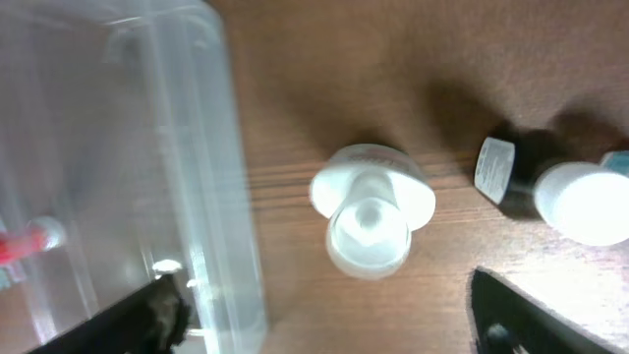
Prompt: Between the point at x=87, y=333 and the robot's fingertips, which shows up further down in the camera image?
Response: the point at x=87, y=333

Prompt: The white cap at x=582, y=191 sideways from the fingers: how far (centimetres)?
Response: right 10.4 centimetres

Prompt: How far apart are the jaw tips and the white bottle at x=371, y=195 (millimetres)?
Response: 50 millimetres

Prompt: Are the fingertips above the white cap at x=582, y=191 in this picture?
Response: no

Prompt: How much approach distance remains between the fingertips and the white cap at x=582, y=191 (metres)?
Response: 0.037 metres

